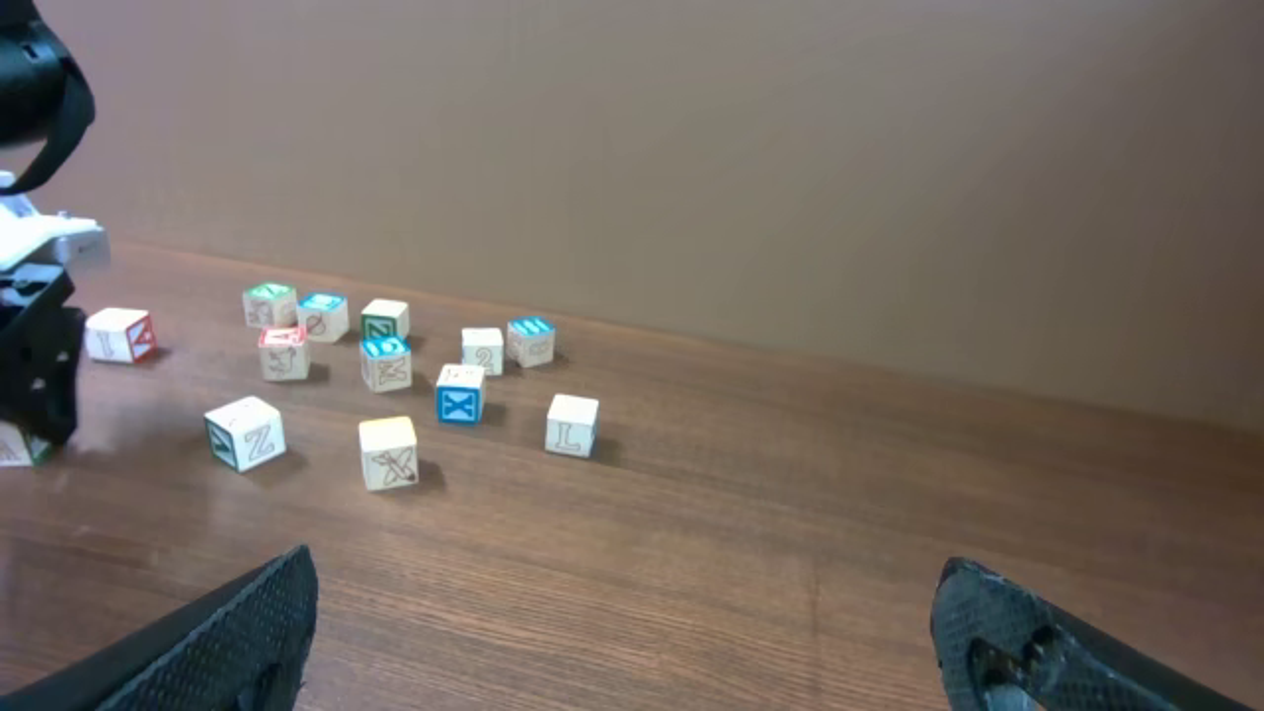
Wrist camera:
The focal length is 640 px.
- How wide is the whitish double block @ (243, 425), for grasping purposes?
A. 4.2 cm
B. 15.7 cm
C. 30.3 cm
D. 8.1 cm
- A.
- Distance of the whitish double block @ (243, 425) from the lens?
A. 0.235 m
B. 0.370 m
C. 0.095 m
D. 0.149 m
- B.
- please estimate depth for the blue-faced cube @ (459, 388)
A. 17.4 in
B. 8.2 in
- A.
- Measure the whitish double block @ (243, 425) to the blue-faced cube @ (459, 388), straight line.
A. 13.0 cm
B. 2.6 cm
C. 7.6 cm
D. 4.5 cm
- A.
